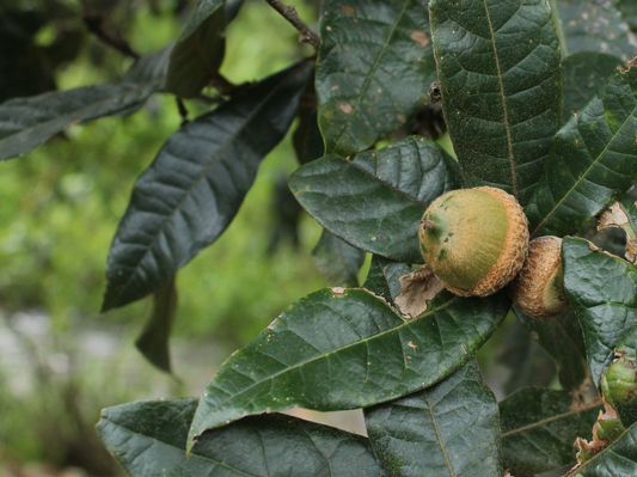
Which is further into the scene, the dark green leaf at <345, 355> or the spot at <275, 89>? -> the spot at <275, 89>
How far is the acorn at <475, 239> from where the picture was taken? (Unit: cm) -> 28.1 centimeters
the depth at the spot at <488, 118>? (Unit: cm) -> 29.8 centimeters
Camera distance of the spot at <369, 318>? (Unit: cm) -> 29.1 centimeters
Depth of the spot at <443, 379> from the viewer? (Unit: cm) -> 29.1 centimeters
Distance of the dark green leaf at <345, 355> relative to the acorn at <475, 239>? (Unit: cm) -> 3.6 centimeters
